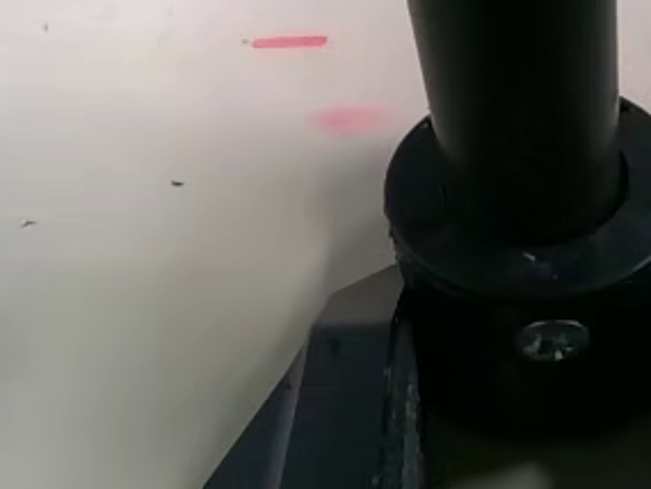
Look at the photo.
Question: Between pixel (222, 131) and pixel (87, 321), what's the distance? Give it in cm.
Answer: It comes to 3.3 cm.

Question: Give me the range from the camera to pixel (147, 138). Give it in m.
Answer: It's roughly 0.128 m from the lens.

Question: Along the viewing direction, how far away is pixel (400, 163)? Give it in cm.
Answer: Somewhere near 8.6 cm.

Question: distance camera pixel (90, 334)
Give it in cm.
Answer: Around 10.9 cm.

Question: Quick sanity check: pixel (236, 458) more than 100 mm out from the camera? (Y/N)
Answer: N.

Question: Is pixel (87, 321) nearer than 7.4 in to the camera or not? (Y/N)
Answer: Y.

